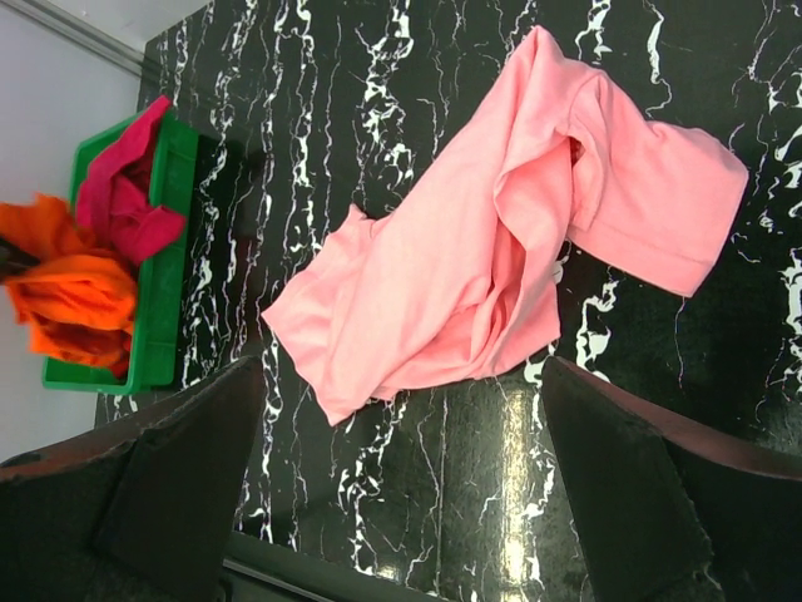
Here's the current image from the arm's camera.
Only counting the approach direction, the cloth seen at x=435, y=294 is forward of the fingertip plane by 15.6 cm.
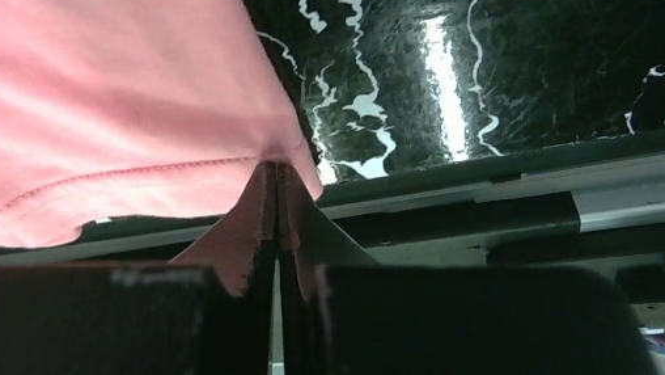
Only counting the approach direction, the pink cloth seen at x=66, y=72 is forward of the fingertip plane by 1.0 cm.
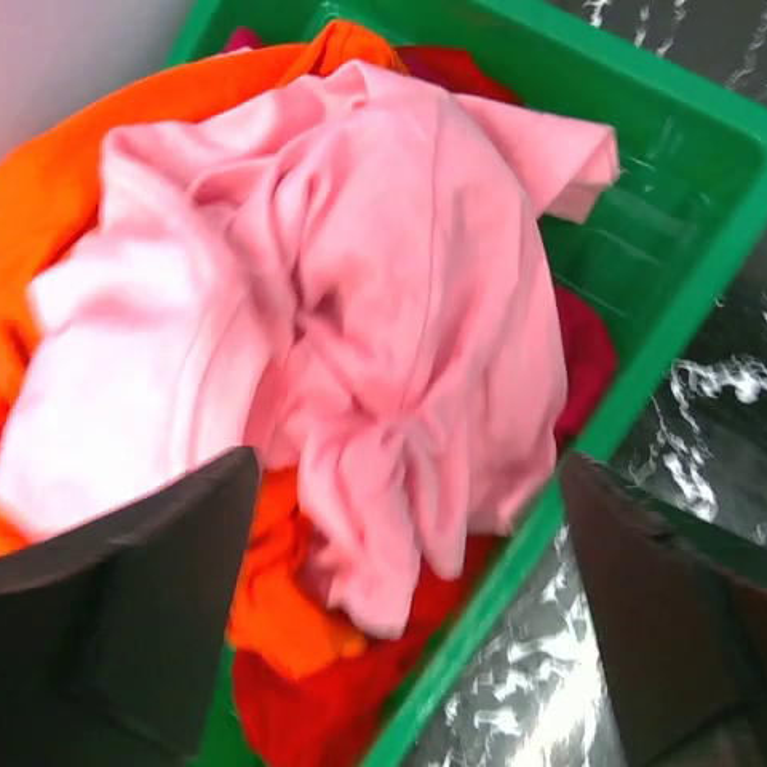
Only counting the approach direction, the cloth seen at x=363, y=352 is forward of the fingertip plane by 5.7 cm.
